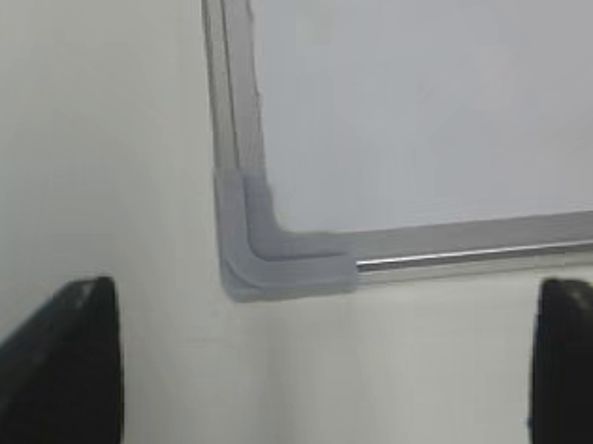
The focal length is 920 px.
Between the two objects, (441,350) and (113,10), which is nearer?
(441,350)

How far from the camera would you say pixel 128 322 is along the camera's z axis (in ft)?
1.095

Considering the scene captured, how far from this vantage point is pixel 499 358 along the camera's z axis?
0.336 meters

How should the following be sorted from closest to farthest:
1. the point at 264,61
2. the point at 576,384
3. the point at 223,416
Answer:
the point at 576,384 → the point at 223,416 → the point at 264,61

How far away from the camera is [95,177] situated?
35.2 cm

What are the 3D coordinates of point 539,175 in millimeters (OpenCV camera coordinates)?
(94, -18, 358)

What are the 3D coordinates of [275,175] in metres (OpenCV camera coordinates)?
(-0.008, -0.018, 0.353)

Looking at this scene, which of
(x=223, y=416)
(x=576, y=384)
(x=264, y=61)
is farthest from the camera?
(x=264, y=61)

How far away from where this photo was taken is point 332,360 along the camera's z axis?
1.092 ft

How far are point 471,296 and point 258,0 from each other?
5.84 inches

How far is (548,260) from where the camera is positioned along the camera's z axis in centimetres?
34.9

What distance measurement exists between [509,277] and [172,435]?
0.132 meters

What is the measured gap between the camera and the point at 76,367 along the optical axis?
0.103m

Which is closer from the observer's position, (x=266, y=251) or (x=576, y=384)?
(x=576, y=384)

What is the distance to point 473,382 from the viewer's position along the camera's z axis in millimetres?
332

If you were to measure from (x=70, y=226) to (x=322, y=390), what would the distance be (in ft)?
0.358

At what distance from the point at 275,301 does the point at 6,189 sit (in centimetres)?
11.0

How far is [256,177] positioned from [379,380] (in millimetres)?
86

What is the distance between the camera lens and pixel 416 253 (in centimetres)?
34.4

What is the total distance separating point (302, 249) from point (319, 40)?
0.299 feet

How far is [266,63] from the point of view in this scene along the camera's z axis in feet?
1.216

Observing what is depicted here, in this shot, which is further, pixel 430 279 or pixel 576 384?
pixel 430 279

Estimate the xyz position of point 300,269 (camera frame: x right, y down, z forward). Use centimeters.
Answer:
(0.1, 1.7, 33.7)
